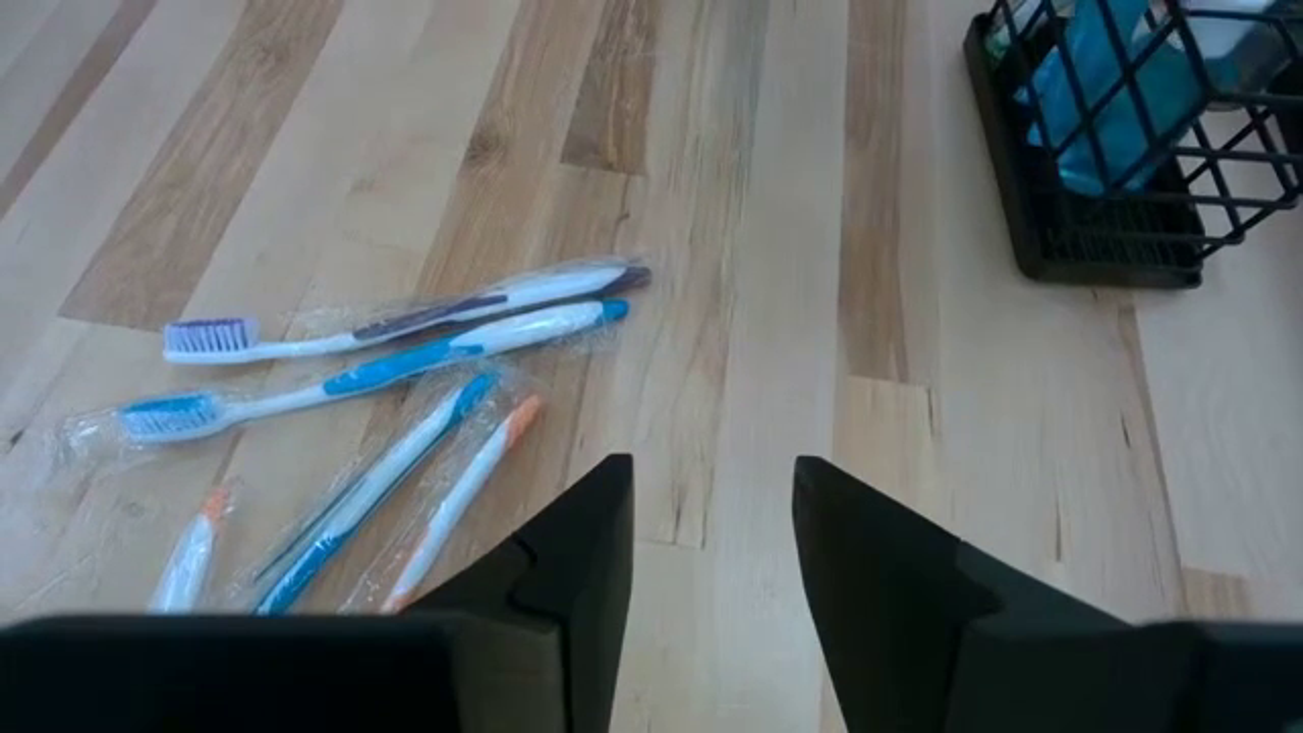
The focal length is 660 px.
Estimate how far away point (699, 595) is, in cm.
22.9
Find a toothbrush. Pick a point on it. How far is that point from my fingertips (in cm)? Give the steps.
Where the fingertips would meet: at (714, 480), depth: about 10.9 cm
Toothbrush: at (188, 416), depth: about 23.0 cm
Forward = object depth - fingertip depth = 23.0 - 10.9 = 12.1 cm
Right of the fingertips: about -17.3 cm
Down from the fingertips: about -0.2 cm
Distance = sqrt(forward^2 + right^2 + down^2) = sqrt(12.1^2 + (-17.3)^2 + (-0.2)^2) = 21.1 cm
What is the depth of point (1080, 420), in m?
0.265
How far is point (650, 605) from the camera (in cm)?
22.6
